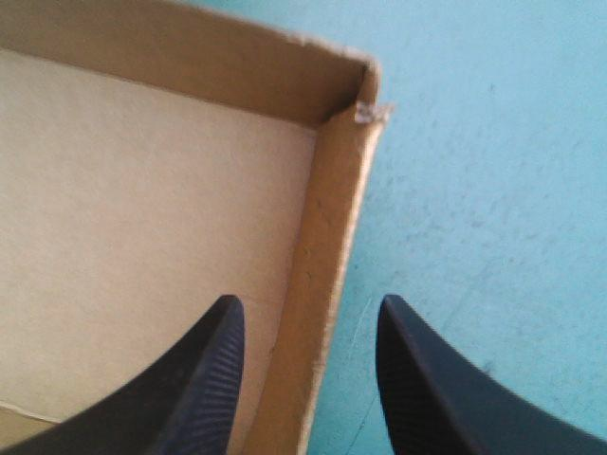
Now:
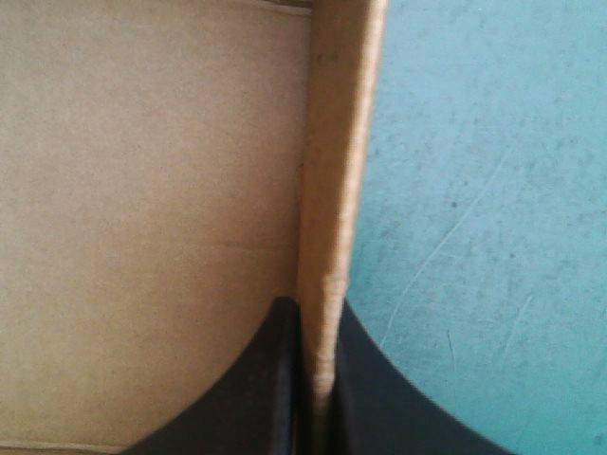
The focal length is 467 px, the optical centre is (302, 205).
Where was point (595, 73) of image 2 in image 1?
[392, 129]
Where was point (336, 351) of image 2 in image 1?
on the gripper
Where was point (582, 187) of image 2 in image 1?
[387, 208]
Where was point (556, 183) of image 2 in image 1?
[368, 205]
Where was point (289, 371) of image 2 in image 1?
on the gripper
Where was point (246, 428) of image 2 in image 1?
on the gripper
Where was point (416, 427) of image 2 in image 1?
on the gripper
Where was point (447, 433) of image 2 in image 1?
on the gripper
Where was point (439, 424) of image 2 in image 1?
on the gripper
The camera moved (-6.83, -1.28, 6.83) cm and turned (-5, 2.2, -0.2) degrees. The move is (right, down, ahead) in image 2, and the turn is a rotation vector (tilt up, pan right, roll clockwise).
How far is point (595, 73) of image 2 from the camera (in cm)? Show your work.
Same point in image 1: (392, 129)
Lens distortion: small
Without the rotation = (392, 129) rotated by (5, -2.2, 0.2) degrees = (375, 87)
Parallax in x = 375 − 595 = -220 px
Pixels from centre = 375 − 302 = 73 px
Depth = (focal length × move right − pixels from centre × move ahead) / parallax = (467 × (-6.83) − 73 × 6.83) / (-220) = (-3189.61 − 498.59) / (-220) = -3688.2 / (-220) = 16.8 cm
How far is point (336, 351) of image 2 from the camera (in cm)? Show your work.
Same point in image 1: it moves with the camera, so can't triangulate
Estimated depth ≈ 9.0 cm
